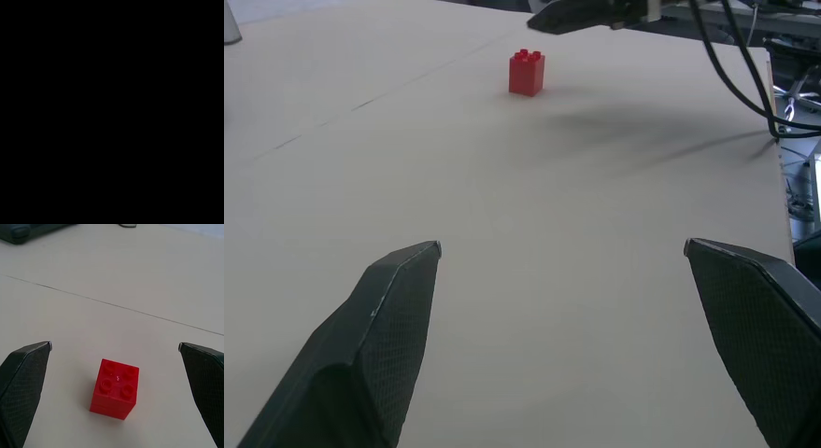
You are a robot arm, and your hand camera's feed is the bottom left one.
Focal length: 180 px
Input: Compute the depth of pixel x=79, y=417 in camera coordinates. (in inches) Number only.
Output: 5.7
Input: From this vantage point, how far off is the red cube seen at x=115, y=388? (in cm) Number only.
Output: 13.1
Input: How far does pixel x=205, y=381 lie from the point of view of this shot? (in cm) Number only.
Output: 7.8
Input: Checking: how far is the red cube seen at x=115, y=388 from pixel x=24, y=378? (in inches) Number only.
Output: 3.0
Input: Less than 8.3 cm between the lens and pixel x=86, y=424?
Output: No.
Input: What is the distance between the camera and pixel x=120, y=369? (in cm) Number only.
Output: 14.1
